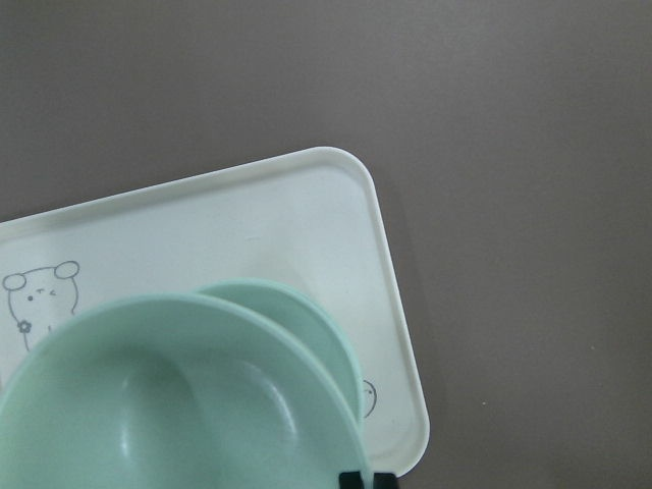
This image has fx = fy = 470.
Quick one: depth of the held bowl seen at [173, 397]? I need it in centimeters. 21.8 cm
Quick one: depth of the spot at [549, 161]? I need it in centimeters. 31.0 cm
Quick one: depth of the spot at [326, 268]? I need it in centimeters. 31.9 cm
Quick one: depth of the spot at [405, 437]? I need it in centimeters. 30.8 cm
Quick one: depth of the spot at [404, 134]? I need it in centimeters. 32.0 cm
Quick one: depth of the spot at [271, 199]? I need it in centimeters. 32.5 cm
